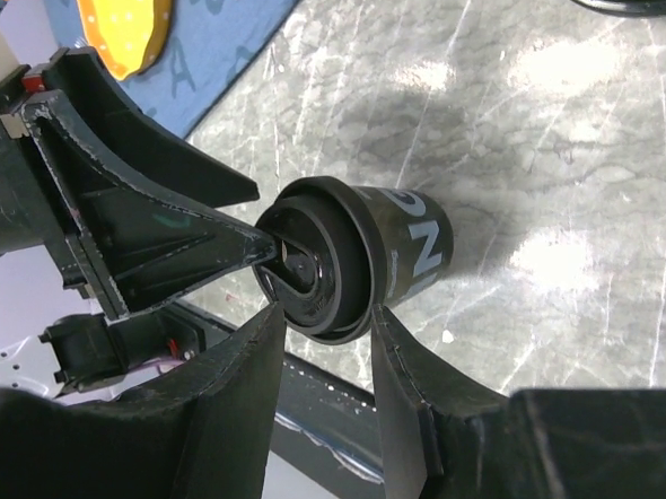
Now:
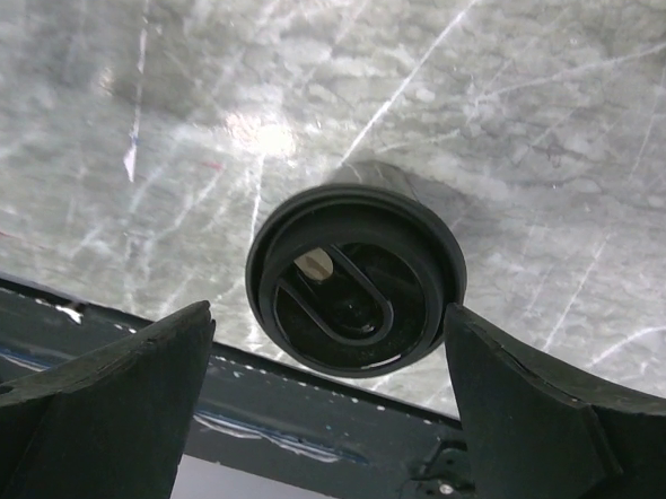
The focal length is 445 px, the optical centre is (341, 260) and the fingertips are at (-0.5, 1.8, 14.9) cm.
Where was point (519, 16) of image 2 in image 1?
[485, 46]
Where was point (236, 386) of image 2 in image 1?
[358, 424]
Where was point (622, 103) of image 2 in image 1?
[616, 77]
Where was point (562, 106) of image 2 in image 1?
[552, 103]
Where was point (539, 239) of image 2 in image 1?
[583, 245]
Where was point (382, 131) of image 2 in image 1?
[411, 173]
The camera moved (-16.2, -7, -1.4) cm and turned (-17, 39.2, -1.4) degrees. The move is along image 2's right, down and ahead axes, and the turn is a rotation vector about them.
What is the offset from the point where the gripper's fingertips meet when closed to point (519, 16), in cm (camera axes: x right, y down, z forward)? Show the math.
Match in image 1: (485, 46)
Lens distortion: small
Without the rotation = (485, 46) rotated by (17, -39.2, 1.4) degrees = (171, -158)
Disparity in x = 171 - 519 = -348 px
Pixels from centre = 171 - 341 = -170 px
Depth = (focal length × move right - pixels from centre × move ahead) / disparity = (445 × (-16.2) - (-170) × (-1.4)) / (-348) = (-7209 - 238) / (-348) = -7447 / (-348) = 21.4 cm
Right of the camera ≈ 8.7 cm
Down from the camera ≈ -11.9 cm
Offset = (right, down, depth) - fingertips = (8.7, -11.9, 21.4) - (-0.5, 1.8, 14.9) = (9.2, -13.7, 6.5) cm
Between the fingers? no
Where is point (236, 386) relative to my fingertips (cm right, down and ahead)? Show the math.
Match in image 1: (358, 424)
Lens distortion: small
Without the rotation = (358, 424) rotated by (17, -39.2, 1.4) degrees = (11, 298)
Disparity in x = 11 - 236 = -225 px
Pixels from centre = 11 - 341 = -330 px
Depth = (focal length × move right - pixels from centre × move ahead) / disparity = (445 × (-16.2) - (-330) × (-1.4)) / (-225) = (-7209 - 462) / (-225) = -7671 / (-225) = 34.1 cm
Right of the camera = (x - centre x) × depth / focal length = (236 - 341) × 34.1 / 445 = -8.0 cm
Down from the camera = (y - centre y) × depth / focal length = (386 - 260) × 34.1 / 445 = 9.7 cm
Offset = (right, down, depth) - fingertips = (-8.0, 9.7, 34.1) - (-0.5, 1.8, 14.9) = (-7.5, 7.9, 19.2) cm
Between the fingers? no
